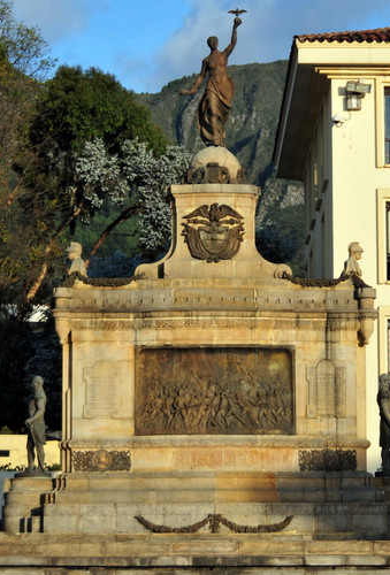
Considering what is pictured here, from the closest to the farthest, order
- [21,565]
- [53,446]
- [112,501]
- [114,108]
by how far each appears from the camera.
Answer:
1. [21,565]
2. [112,501]
3. [53,446]
4. [114,108]

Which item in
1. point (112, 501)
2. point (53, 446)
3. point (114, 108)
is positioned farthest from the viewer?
point (114, 108)

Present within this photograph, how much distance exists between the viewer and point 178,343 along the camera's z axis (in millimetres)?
33475

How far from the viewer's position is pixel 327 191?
47032 millimetres

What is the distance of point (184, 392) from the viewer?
3331 centimetres

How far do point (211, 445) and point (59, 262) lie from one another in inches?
946

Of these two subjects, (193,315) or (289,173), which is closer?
(193,315)

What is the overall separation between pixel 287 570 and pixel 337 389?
31.8ft

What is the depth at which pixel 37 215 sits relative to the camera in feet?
185

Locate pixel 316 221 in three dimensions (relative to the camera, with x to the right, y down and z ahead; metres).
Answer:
(3.90, -2.12, 51.23)

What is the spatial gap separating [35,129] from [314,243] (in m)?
13.0

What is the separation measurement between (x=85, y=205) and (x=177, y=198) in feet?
83.1

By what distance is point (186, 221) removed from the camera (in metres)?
34.8

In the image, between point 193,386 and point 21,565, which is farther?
point 193,386

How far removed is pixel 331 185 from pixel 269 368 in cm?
1316

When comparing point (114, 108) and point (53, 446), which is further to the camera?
point (114, 108)

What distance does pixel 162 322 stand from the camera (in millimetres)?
33564

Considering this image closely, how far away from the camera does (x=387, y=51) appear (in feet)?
149

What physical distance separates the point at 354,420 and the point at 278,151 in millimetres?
25679

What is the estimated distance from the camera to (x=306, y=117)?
52.6 metres

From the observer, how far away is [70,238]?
7824 centimetres

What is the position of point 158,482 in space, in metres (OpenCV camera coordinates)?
(-0.75, 3.99, 32.91)

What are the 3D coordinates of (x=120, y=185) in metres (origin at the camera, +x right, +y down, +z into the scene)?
(-2.75, -3.75, 59.01)
